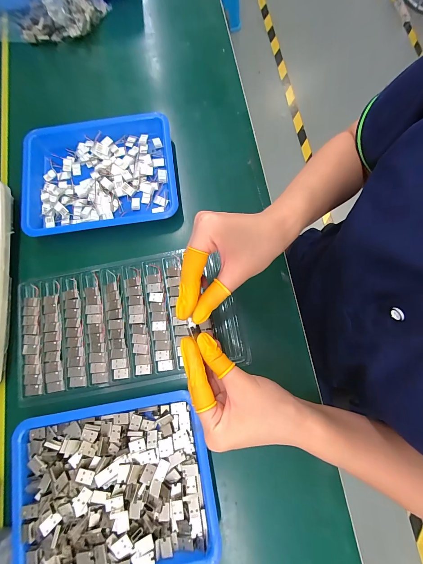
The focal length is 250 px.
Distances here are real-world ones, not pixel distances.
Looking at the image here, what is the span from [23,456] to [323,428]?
12.76 inches

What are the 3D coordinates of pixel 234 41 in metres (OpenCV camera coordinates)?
(0.120, -1.267, 1.331)

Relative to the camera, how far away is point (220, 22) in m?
0.45

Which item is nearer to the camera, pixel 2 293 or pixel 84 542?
pixel 84 542

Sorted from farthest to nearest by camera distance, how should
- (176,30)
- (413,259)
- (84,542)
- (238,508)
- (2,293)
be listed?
(176,30), (2,293), (238,508), (84,542), (413,259)

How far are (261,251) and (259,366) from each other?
0.544ft

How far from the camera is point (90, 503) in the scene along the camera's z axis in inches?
10.41

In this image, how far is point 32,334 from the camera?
0.33m

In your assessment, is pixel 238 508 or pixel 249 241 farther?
pixel 238 508

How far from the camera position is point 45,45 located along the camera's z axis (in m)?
0.45

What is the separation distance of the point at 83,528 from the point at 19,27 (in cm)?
76.1

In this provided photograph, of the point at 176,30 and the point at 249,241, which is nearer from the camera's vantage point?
the point at 249,241

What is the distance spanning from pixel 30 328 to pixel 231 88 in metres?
0.47

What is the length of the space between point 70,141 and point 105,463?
0.44 m

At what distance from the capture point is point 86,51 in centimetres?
45.5

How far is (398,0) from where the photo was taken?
1389 mm

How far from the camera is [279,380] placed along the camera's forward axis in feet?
1.01

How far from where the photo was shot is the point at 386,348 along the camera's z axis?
0.20 metres

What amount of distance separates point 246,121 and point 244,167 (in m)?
0.09

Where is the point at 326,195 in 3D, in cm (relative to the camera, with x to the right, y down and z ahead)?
(12.3, -9.2, 27.1)

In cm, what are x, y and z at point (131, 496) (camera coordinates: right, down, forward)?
(-8.6, 23.0, 27.2)

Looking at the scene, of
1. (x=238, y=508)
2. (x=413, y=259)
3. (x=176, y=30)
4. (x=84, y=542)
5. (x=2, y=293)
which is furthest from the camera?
(x=176, y=30)

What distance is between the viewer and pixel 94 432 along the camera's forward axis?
0.29 meters
